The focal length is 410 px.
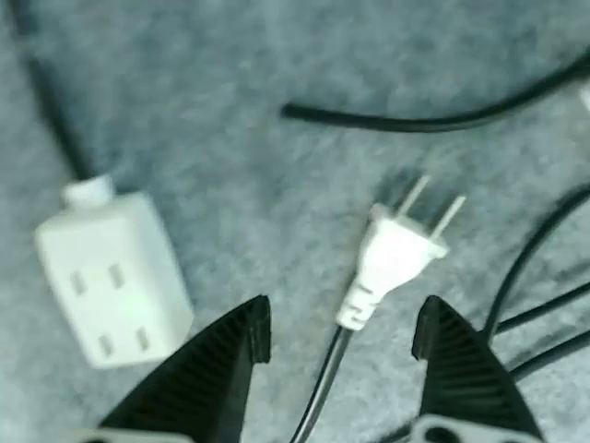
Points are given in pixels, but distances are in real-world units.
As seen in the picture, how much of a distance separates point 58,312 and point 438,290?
0.427 ft

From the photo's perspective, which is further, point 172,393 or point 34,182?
point 34,182

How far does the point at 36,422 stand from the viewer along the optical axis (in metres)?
0.170

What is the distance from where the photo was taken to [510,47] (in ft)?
0.347

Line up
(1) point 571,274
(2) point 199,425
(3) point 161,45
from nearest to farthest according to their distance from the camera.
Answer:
(2) point 199,425
(3) point 161,45
(1) point 571,274

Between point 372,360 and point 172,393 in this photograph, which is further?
point 372,360

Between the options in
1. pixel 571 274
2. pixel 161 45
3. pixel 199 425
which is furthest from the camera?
pixel 571 274

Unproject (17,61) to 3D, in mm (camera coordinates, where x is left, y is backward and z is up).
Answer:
(76, -110, 42)

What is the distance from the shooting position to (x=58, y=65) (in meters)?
0.110

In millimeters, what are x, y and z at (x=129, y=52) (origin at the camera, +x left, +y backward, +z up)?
(46, -108, 44)

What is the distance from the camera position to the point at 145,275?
0.383 ft

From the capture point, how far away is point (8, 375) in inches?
6.26

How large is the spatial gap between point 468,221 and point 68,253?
4.52 inches

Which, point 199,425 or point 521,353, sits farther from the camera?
point 521,353

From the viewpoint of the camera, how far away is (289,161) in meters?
0.120

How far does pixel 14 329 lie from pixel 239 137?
0.111 meters

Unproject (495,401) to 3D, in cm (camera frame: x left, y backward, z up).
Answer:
(-3.7, -8.0, -3.4)

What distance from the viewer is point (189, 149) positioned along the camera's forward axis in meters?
0.119

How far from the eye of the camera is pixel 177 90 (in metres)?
0.112

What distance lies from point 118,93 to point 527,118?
111 mm

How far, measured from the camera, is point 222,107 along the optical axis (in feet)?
0.373

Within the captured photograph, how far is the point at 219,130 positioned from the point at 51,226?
0.052 meters

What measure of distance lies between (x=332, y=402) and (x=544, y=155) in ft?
0.371
